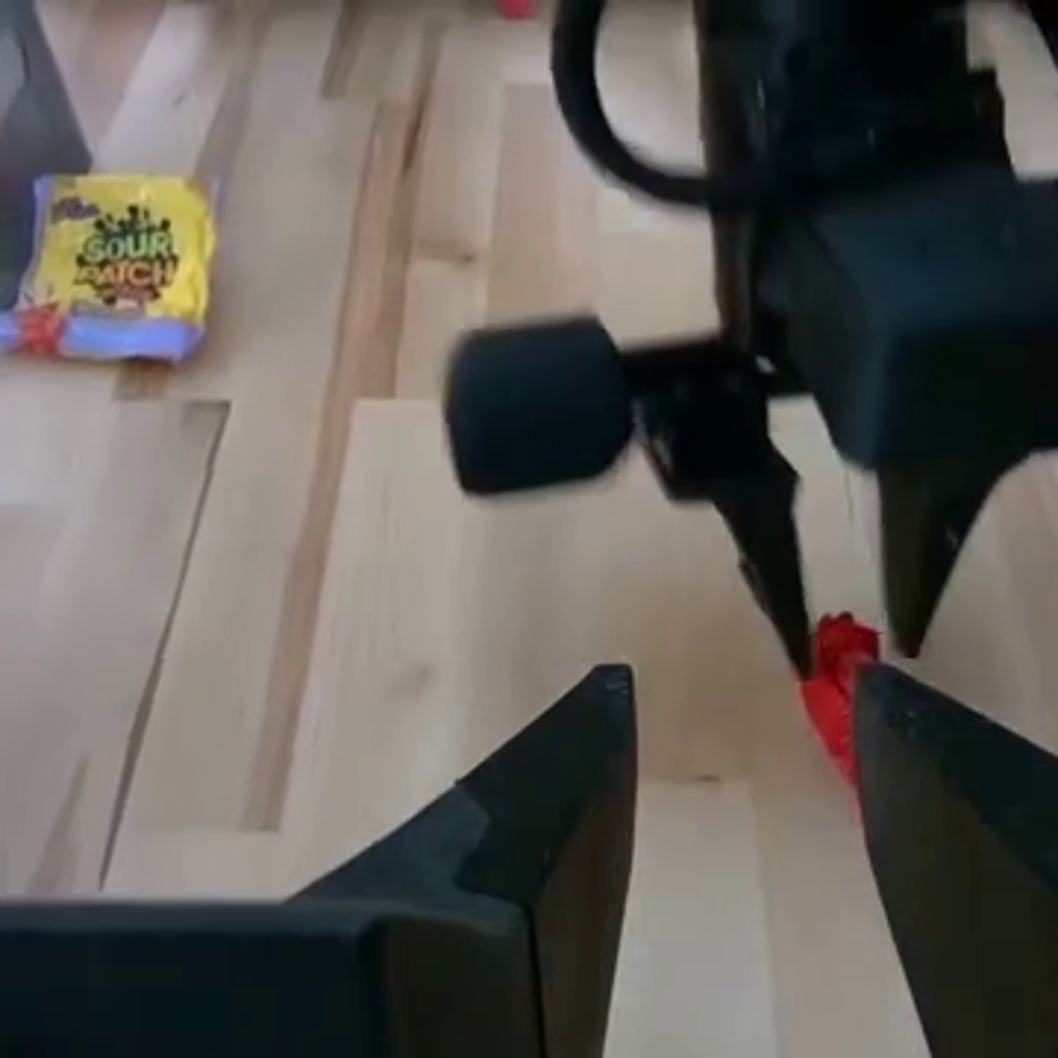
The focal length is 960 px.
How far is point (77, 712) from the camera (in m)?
0.27
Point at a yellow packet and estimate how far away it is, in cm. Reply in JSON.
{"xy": [113, 292], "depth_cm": 34.9}
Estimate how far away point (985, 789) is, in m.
0.07
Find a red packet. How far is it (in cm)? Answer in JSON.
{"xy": [844, 636], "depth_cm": 27.1}
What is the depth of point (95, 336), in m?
0.34
